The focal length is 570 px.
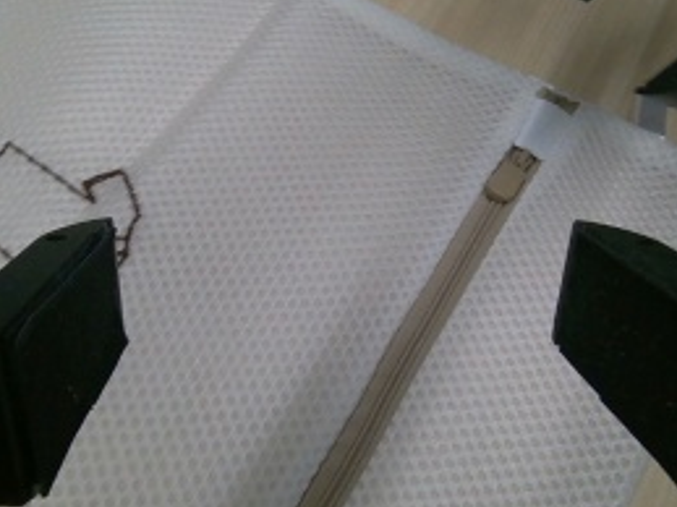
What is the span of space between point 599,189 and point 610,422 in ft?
0.286

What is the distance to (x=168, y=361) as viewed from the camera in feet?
0.578

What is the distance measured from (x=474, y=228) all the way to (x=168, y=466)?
5.08 inches

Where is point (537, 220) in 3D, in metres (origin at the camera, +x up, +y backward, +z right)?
(0.012, -0.212, 0.072)

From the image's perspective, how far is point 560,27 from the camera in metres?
0.253

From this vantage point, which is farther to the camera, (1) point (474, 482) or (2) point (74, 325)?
(1) point (474, 482)

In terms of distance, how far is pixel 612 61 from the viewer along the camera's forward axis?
248 millimetres

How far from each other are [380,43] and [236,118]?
0.234ft

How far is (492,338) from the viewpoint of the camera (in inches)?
7.55

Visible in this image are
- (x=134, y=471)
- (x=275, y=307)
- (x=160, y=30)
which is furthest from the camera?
(x=160, y=30)

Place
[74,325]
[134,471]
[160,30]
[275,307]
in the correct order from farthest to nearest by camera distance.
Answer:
[160,30] > [275,307] > [134,471] > [74,325]

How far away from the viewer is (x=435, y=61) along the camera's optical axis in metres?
0.238

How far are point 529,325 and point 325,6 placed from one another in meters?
0.153

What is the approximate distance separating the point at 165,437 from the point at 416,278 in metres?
0.096

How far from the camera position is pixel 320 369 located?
181mm

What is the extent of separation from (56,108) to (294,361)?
0.132 meters

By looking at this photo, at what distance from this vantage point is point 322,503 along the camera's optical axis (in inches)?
6.55

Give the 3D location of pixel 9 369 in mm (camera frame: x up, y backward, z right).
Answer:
(-14, -67, -40)

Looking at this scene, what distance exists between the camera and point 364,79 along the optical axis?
0.228 meters

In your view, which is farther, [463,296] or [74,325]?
[463,296]

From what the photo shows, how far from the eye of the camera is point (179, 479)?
16.4cm

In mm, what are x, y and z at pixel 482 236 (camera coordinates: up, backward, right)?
(6, -206, 51)
